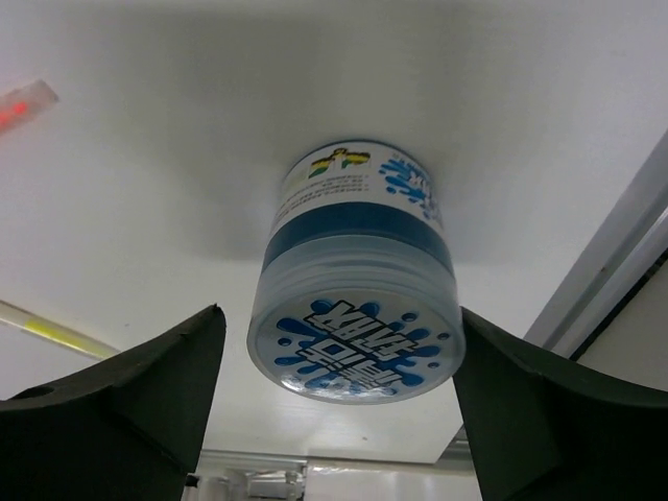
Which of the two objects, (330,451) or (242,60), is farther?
(330,451)

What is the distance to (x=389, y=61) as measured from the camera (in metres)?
0.13

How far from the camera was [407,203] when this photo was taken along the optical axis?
0.410 feet

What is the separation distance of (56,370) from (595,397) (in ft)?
1.04

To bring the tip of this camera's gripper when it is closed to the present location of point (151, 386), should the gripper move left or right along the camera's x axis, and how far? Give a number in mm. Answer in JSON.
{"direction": "left", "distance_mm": 39}

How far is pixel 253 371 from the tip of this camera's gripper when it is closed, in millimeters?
139

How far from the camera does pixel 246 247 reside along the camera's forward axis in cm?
18.8

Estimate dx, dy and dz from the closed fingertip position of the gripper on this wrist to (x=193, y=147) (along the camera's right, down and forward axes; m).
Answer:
(-0.052, -0.062, 0.004)

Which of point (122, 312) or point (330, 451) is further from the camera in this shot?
point (330, 451)

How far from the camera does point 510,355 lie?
0.311ft

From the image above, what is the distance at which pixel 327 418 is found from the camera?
311 mm

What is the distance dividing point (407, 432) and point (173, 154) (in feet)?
0.90

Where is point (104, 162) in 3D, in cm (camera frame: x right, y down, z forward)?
(-9.2, -3.6, 15.8)

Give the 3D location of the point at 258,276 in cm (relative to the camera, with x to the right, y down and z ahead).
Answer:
(-4.1, 1.0, 20.2)

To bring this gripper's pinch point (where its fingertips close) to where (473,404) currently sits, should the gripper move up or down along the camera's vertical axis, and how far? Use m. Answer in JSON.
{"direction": "down", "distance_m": 0.022}

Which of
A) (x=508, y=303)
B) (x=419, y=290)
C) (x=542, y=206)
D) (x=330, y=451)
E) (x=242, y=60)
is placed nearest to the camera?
(x=419, y=290)

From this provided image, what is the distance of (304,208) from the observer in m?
0.13

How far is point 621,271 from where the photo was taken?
21.6 centimetres

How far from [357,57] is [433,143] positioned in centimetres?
4.1

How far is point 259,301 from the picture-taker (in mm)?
115

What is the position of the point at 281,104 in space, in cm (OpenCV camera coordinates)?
(-2.1, -5.2, 14.0)

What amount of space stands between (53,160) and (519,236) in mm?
193

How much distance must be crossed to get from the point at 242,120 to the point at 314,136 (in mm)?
26

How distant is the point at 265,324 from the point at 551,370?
0.230 ft

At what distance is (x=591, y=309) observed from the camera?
0.24 meters

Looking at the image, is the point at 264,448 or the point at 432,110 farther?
the point at 264,448

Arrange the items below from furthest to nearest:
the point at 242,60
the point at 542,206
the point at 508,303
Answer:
the point at 508,303 → the point at 542,206 → the point at 242,60
